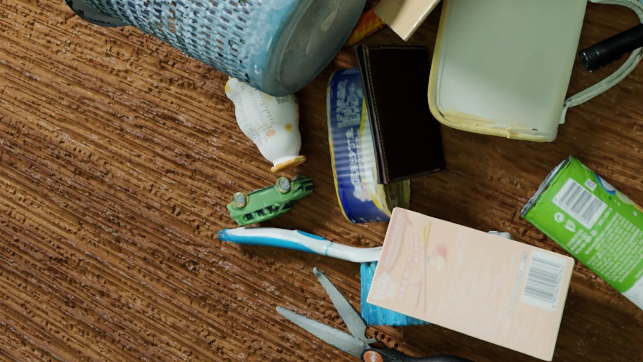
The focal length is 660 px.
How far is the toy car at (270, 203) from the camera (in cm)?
66.5
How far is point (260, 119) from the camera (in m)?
0.621
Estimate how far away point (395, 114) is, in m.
0.582
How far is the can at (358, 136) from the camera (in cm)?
61.4
